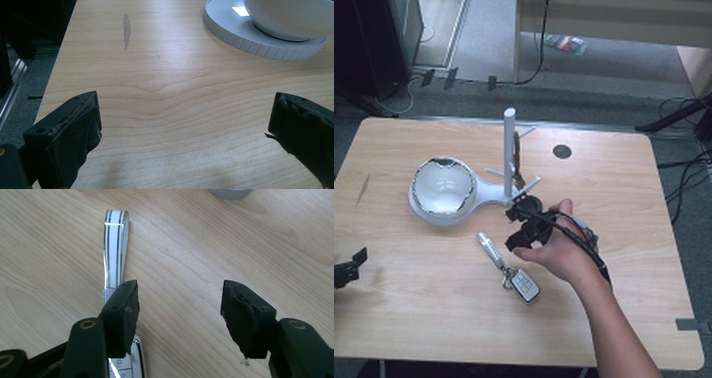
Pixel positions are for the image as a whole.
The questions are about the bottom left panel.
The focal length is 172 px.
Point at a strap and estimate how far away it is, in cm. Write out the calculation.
Pixel: (113, 248)
Edge pixels: (104, 256), (125, 256)
Apparent size = 125 - 104 = 21 px
Real size ≈ 1.9 cm
Distance = focal length × real size / apparent size = 172 × 1.9 / 21 = 15.6 cm
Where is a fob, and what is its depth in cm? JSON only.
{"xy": [127, 364], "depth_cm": 14.0}
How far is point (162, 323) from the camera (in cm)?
16.1
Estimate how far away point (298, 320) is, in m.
0.069
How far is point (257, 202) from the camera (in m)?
0.171
